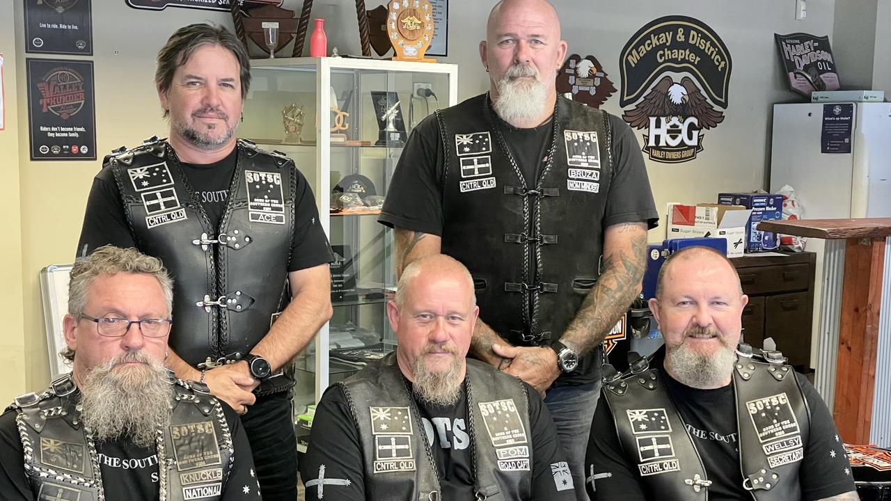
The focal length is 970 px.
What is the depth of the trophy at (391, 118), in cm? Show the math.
Endpoints: (386, 91), (391, 146)
Physical size ≈ 29.0 cm
Size in the image = √((391 − 386)² + (146 − 91)²) = 55 px
Distance from the camera = focal length × physical size ÷ size in the image = 970 × 29.0 ÷ 55 = 511.5 cm
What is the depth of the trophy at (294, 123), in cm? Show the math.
Endpoints: (292, 103), (295, 144)
Physical size ≈ 20.6 cm
Size in the image = √((295 − 292)² + (144 − 103)²) = 41 px
Distance from the camera = focal length × physical size ÷ size in the image = 970 × 20.6 ÷ 41 = 487.4 cm
